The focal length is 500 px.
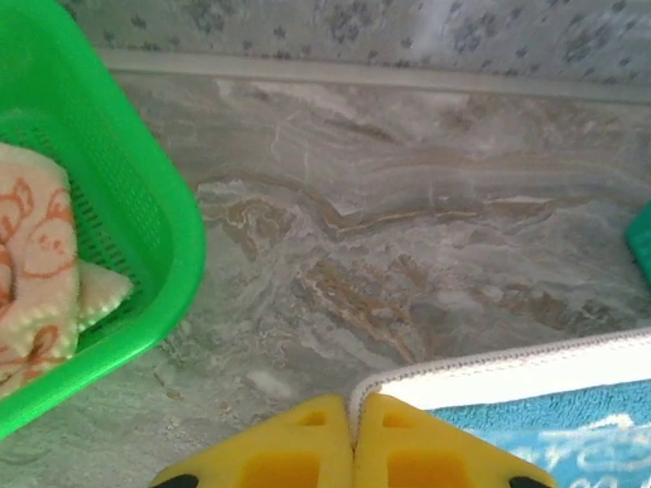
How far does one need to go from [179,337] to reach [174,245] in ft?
0.327

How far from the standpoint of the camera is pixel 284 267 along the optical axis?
0.374 m

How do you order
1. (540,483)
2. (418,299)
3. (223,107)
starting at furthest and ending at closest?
1. (223,107)
2. (418,299)
3. (540,483)

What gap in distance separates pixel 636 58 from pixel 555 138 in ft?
0.430

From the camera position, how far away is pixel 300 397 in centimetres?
34.4

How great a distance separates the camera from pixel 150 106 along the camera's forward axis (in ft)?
1.325

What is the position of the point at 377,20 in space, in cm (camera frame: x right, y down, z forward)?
(4.5, -19.2, 42.1)

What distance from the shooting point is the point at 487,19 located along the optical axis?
1.393 ft

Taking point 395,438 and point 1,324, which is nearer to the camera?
point 395,438

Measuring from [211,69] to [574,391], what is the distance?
396mm

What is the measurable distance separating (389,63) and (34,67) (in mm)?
290

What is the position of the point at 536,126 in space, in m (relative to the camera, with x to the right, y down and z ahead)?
(0.200, -0.111, 0.458)

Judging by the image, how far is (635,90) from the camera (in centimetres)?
51.1

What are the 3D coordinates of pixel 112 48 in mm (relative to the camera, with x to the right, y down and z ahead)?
(-183, -168, 428)

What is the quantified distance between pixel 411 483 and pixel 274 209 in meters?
0.327

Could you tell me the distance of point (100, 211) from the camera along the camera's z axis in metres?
0.358

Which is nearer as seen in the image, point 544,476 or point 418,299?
point 544,476

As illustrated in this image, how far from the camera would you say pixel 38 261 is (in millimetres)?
311

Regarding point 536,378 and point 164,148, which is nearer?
point 536,378

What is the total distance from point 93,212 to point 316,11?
0.237 metres

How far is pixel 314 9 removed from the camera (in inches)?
16.03

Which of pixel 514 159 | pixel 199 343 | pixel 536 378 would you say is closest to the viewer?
pixel 536 378

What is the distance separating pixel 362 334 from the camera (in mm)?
365
